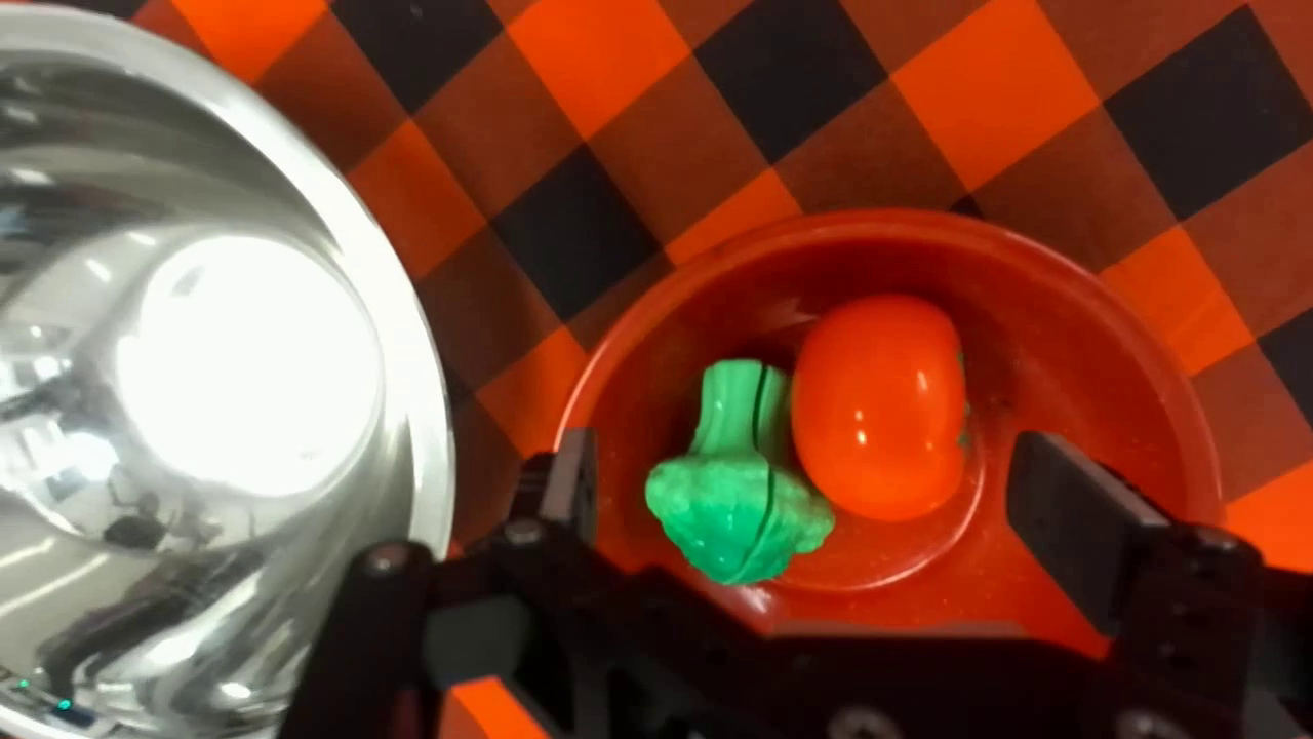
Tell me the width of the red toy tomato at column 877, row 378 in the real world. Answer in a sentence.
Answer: The true width of the red toy tomato at column 877, row 378 is 4.2 cm.
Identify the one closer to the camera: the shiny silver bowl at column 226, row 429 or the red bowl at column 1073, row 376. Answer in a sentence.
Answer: Between the red bowl at column 1073, row 376 and the shiny silver bowl at column 226, row 429, the nearer to the camera turns out to be the red bowl.
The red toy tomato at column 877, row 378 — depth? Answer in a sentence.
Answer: Along the camera's viewing axis, the red toy tomato at column 877, row 378 is 18.6 cm out.
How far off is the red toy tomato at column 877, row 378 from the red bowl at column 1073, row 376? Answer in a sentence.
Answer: The distance of the red bowl at column 1073, row 376 from the red toy tomato at column 877, row 378 is about 5.6 cm.
